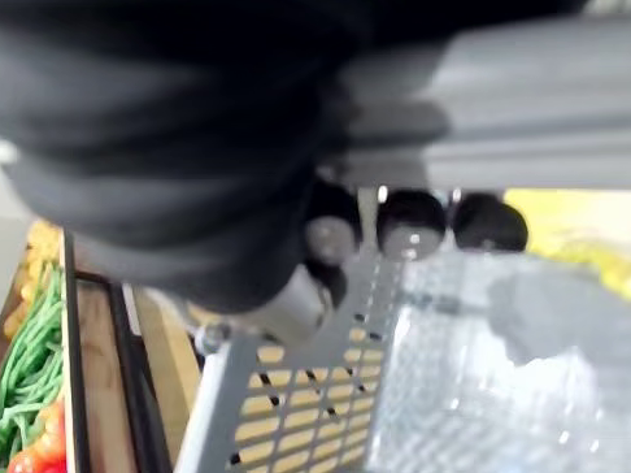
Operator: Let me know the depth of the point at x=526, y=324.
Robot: 0.272 m
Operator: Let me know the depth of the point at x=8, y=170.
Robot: 0.058 m
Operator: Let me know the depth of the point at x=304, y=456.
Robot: 0.254 m
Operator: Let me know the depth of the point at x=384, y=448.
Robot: 0.300 m
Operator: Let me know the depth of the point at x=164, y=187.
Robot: 0.053 m
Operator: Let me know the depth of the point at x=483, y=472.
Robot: 0.265 m
